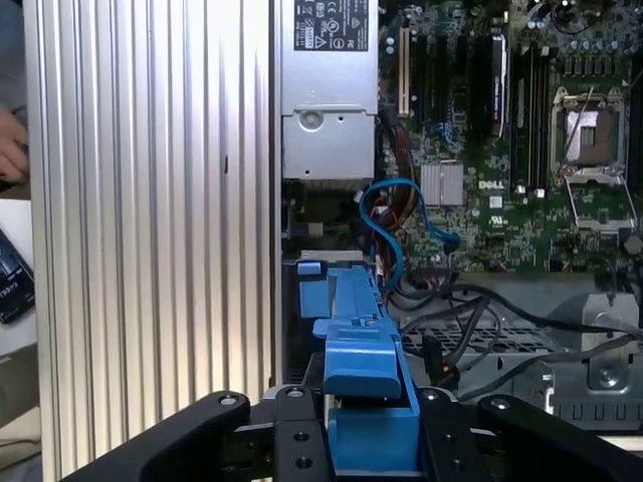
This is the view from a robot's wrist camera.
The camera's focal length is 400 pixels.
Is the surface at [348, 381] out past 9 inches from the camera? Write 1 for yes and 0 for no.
0
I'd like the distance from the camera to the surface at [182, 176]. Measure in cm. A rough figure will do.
43 centimeters
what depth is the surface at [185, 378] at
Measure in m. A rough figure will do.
0.44 meters
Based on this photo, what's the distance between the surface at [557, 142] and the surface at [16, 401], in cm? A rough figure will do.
67 centimeters
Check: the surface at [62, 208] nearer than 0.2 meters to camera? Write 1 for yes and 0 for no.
0
